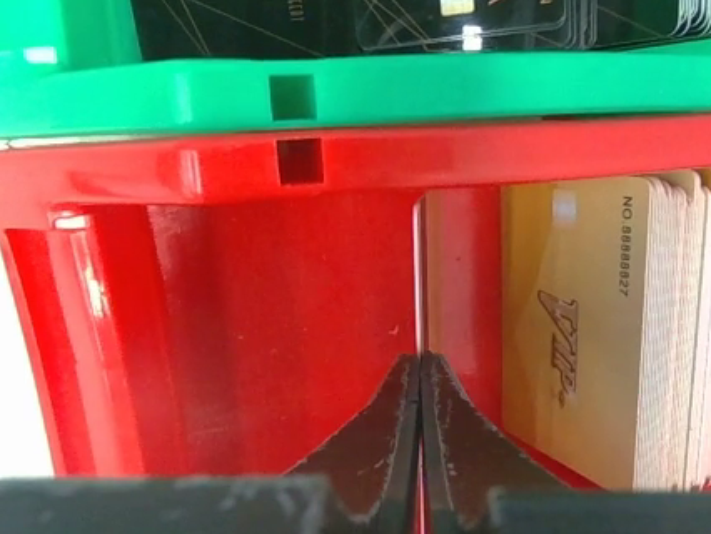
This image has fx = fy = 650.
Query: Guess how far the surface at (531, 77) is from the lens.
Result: 4.5 in
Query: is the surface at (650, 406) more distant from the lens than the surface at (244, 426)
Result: No
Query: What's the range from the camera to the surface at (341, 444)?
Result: 3.7 in
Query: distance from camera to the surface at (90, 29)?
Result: 5.6 in
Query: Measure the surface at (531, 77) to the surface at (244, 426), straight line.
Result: 5.1 in
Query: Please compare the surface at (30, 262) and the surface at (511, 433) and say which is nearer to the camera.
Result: The surface at (30, 262)
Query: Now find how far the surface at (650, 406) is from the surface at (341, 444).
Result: 4.1 in
